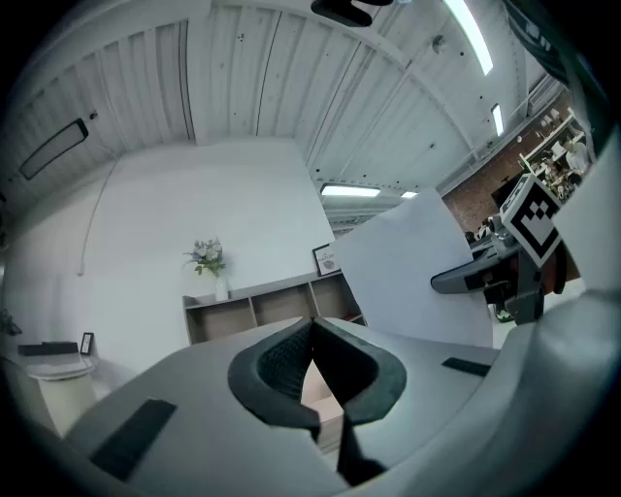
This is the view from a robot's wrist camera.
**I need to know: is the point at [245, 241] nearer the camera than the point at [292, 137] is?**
Yes

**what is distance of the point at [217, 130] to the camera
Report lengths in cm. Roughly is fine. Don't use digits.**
One hundred nineteen centimetres

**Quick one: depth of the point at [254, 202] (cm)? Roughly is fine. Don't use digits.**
One hundred three centimetres

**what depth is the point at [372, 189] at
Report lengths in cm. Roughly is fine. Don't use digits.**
Two hundred forty-two centimetres

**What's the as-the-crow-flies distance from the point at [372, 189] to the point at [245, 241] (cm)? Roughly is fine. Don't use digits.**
Two hundred thirty-seven centimetres

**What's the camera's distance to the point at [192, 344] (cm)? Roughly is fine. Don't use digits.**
Forty-eight centimetres

